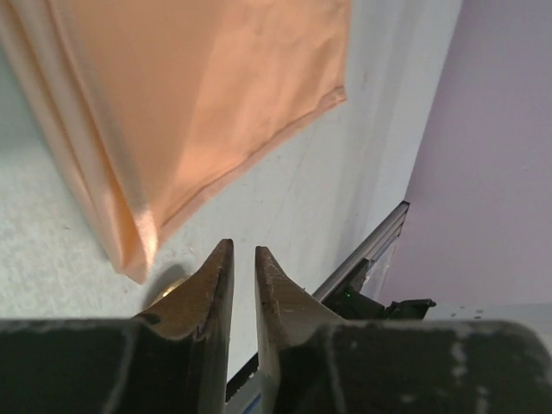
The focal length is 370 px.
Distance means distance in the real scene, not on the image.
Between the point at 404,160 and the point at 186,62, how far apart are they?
515 mm

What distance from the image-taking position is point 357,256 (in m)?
0.591

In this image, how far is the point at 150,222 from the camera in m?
0.187

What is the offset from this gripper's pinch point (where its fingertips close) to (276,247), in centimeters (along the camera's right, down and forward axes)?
(1.3, 1.9, 19.6)

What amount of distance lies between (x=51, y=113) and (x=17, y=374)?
132 mm

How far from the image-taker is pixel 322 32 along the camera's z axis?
268 mm

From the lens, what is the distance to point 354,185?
0.464m

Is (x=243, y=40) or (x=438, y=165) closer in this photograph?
(x=243, y=40)

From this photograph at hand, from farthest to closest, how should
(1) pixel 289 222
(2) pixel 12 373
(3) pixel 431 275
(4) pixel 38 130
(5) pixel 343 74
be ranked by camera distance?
(3) pixel 431 275 → (1) pixel 289 222 → (5) pixel 343 74 → (4) pixel 38 130 → (2) pixel 12 373

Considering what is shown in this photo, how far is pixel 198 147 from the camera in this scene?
204 millimetres

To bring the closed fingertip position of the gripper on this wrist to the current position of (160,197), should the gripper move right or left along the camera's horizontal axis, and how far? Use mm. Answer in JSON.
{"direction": "left", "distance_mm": 48}

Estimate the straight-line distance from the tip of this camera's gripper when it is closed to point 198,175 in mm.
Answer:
80

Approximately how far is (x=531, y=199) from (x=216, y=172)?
638 mm

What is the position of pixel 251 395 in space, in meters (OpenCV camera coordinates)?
(-0.029, 0.215, 0.419)

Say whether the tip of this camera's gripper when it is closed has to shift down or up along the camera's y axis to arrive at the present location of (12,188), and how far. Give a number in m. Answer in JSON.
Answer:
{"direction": "up", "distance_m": 0.026}

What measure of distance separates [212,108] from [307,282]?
29.6cm

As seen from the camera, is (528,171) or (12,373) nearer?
(12,373)

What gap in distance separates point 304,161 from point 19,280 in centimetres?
23.5

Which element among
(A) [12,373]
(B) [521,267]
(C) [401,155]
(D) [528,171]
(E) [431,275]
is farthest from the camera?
(E) [431,275]

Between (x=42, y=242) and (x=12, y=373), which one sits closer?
(x=12, y=373)

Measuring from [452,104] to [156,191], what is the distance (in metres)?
0.630

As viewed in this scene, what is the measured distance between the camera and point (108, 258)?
18.2cm

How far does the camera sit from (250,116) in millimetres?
234

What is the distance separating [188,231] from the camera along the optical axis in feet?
0.756

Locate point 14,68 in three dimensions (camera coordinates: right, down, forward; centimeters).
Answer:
(-8.9, -4.7, 11.8)

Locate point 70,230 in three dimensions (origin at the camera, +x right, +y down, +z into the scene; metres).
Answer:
(-0.092, 0.011, 0.159)

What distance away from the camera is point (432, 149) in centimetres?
72.0
